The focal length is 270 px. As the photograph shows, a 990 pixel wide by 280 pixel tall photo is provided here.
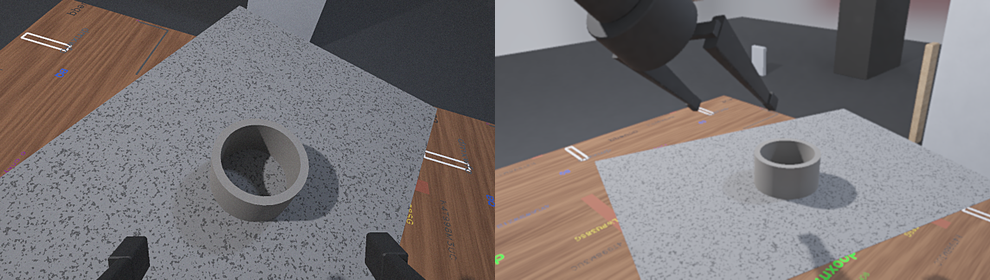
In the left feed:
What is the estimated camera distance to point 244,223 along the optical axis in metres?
0.266

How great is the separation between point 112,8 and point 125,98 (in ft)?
4.850

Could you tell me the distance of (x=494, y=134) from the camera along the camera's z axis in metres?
0.392

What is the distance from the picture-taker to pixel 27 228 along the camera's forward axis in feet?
0.771

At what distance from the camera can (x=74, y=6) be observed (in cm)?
40.3

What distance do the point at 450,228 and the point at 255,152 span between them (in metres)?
0.229

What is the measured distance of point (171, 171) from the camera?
284 millimetres

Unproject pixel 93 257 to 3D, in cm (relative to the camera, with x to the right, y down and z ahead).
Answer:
(-13.1, 10.0, 23.1)

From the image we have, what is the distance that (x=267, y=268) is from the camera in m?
0.247

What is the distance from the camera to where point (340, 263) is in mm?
259

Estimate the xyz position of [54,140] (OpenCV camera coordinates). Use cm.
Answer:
(-20.0, 0.0, 28.3)

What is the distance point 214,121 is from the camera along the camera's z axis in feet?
1.072

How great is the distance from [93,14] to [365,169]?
17.12 inches

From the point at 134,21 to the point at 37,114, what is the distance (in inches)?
7.55

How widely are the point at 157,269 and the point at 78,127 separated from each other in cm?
17.5

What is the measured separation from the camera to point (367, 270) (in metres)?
0.260

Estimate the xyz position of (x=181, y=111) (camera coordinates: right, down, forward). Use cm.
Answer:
(-8.0, -3.4, 32.8)

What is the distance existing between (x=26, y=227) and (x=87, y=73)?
0.189 meters
